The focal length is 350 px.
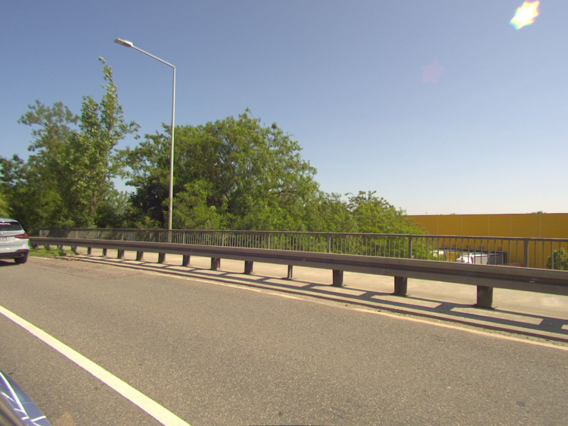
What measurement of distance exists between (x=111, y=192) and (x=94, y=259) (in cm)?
3981

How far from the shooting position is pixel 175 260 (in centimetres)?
1258

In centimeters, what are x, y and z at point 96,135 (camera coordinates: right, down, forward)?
(-1099, -444, 2090)

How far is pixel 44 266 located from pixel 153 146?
48.4 ft

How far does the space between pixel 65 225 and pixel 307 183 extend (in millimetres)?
15948

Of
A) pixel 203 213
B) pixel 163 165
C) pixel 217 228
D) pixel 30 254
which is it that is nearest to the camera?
pixel 30 254

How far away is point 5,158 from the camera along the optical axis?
23870mm

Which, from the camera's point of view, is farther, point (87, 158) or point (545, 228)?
point (545, 228)

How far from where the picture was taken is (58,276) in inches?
381

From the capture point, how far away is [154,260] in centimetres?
1260

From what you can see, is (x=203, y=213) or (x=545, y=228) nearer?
(x=203, y=213)

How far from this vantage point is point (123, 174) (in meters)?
22.7

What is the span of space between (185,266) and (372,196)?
3057 cm

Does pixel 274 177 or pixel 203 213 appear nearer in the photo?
pixel 203 213

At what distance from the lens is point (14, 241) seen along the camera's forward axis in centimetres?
1115

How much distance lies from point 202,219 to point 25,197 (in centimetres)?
1579

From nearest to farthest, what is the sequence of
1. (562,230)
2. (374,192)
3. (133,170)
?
(133,170)
(374,192)
(562,230)

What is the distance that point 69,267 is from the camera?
11655 mm

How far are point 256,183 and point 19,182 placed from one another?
21376 millimetres

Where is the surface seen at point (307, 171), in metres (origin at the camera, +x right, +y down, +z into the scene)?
(1.63, -2.73, 23.82)

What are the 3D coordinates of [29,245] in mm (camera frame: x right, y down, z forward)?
(-8088, 1005, 11429)

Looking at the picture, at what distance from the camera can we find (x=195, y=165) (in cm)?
2322

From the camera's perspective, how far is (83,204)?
839 inches
